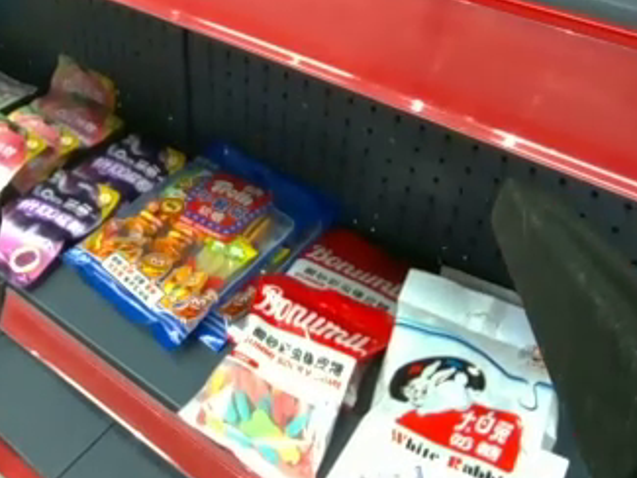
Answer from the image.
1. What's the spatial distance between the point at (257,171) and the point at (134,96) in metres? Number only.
0.221
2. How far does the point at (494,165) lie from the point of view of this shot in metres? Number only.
0.604
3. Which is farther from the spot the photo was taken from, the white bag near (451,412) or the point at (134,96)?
point at (134,96)
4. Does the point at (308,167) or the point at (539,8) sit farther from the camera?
point at (308,167)
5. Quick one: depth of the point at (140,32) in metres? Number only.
0.737
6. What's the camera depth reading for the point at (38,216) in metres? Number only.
0.664
